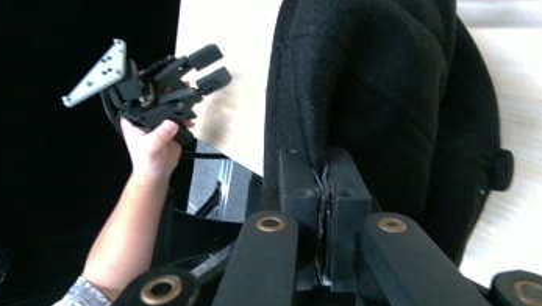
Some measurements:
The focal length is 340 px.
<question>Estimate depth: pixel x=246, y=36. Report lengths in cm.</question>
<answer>45.4 centimeters</answer>
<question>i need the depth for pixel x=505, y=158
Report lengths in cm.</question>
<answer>22.1 centimeters</answer>
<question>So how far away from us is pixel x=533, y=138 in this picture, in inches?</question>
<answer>8.4 inches</answer>
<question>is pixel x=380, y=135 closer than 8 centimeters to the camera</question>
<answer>No</answer>
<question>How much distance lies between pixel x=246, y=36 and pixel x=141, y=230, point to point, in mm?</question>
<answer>311 millimeters</answer>
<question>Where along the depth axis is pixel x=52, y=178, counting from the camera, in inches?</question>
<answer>47.3 inches</answer>
